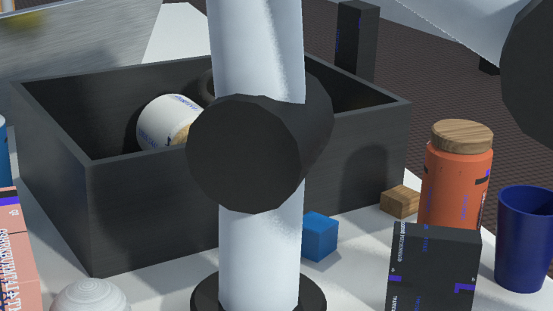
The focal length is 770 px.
What is the distance between the camera and the laptop at pixel [61, 43]?
A: 169.8 cm
B: 105.2 cm
C: 65.1 cm

B

Which is nearer to us in this shot, the cube at pixel [318, 236] or the surface at [240, 130]?
A: the surface at [240, 130]
B: the cube at pixel [318, 236]

A

If I'm looking through this camera, how far away is the surface at [143, 25]?
A: 57.0 cm
B: 117.9 cm

B

Which object has the greater depth, the cup at pixel [526, 235] or the block at pixel [399, 201]?
A: the block
B: the cup

A

Measure the cube at pixel [318, 236] to the surface at [11, 139], straight line.
A: 32.5 cm
B: 21.5 cm
C: 49.0 cm

C

quick check: the surface at [463, 217] or the surface at [11, 139] closer to cam?
A: the surface at [463, 217]
B: the surface at [11, 139]

A

Please give distance of the laptop at pixel [61, 43] from the cup at pixel [526, 235].
A: 66.3 cm
B: 13.8 cm
C: 145.1 cm
D: 30.3 cm

A

